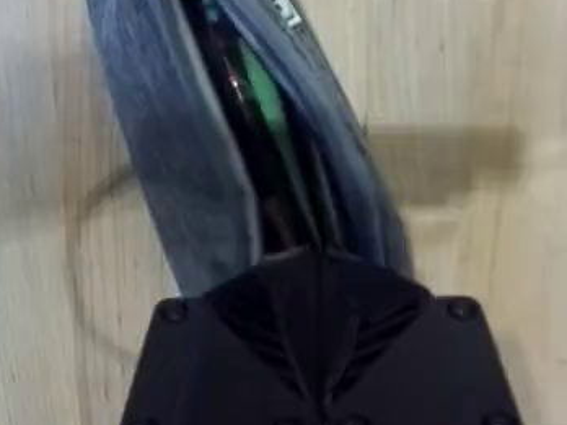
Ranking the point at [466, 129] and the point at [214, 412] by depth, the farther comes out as the point at [466, 129].
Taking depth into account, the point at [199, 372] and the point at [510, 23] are twenty-two centimetres apart.
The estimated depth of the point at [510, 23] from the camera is twenty-six centimetres.
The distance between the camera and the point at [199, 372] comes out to thirteen centimetres.
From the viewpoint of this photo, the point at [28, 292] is twenty-eight centimetres away.
